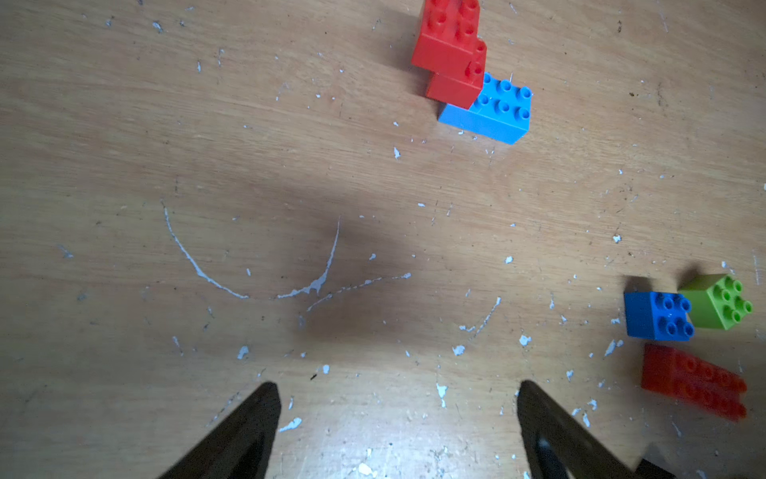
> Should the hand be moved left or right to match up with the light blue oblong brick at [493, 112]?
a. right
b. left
a
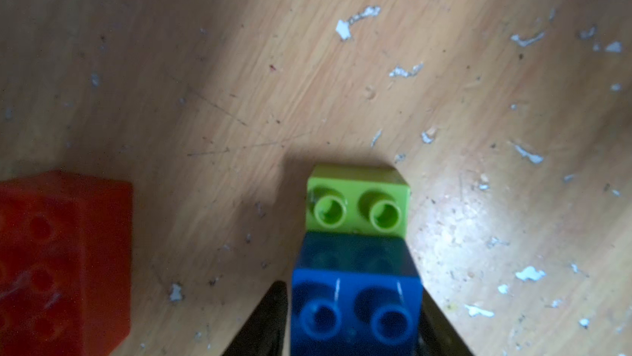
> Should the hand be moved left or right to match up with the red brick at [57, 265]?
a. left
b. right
a
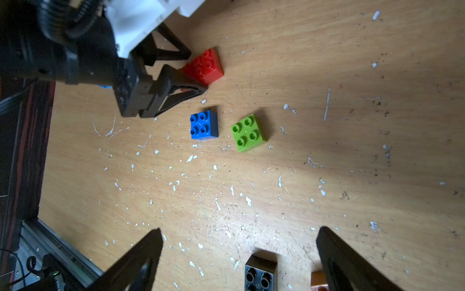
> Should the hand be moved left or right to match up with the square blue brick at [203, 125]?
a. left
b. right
a
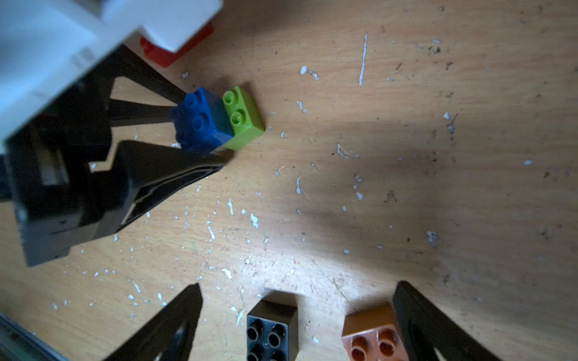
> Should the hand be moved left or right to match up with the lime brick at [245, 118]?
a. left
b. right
a
